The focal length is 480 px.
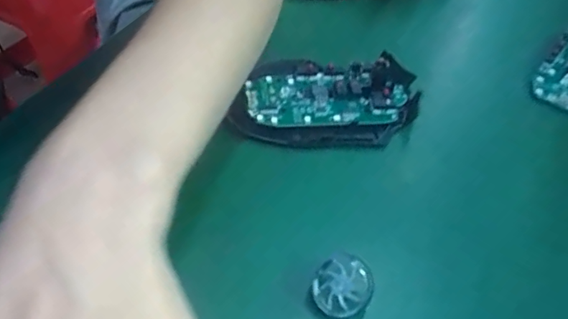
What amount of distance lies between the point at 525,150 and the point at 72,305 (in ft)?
1.112

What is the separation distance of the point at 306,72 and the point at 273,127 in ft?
0.162

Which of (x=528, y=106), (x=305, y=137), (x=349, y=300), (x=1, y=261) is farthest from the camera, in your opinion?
(x=528, y=106)

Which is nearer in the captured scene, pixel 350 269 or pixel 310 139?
pixel 350 269

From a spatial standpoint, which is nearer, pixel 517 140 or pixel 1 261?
pixel 1 261

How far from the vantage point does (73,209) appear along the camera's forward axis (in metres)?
0.144

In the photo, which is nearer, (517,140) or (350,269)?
(350,269)

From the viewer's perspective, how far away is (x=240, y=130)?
27.8cm

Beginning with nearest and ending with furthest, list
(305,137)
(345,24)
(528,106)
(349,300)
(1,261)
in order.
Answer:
(1,261), (349,300), (305,137), (528,106), (345,24)

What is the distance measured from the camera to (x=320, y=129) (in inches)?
10.88

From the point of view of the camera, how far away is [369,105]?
28.7 centimetres

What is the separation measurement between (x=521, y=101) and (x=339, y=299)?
0.217 meters

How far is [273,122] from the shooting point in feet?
0.902

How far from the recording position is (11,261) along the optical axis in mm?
141

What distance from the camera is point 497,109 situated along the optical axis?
369 mm

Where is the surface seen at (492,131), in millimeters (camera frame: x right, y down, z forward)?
(164, -22, 378)

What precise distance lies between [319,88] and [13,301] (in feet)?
0.665

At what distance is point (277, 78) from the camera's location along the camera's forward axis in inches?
11.71

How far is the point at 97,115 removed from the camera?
0.167 metres

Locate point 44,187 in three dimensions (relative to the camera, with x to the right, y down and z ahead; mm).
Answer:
(-73, 8, 149)

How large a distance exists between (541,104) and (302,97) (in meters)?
0.165

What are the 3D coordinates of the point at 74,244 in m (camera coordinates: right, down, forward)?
(-0.060, 0.024, 0.139)

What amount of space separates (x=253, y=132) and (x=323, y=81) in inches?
2.30
